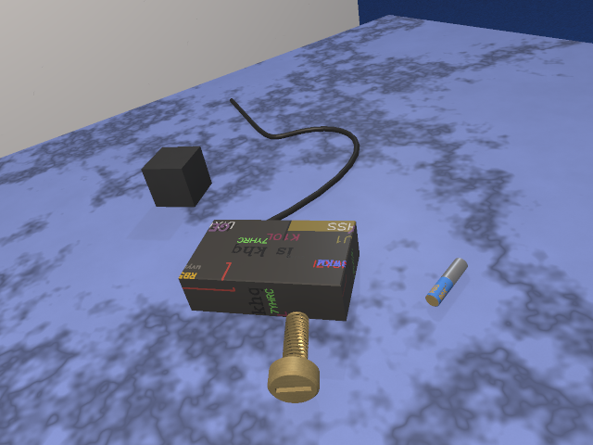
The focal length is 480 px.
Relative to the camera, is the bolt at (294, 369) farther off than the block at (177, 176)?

No.

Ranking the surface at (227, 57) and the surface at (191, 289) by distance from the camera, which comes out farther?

The surface at (227, 57).

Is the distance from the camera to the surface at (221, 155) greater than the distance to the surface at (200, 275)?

Yes.

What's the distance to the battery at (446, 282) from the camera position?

33.0 cm.

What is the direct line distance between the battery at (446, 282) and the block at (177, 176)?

27.1 cm.

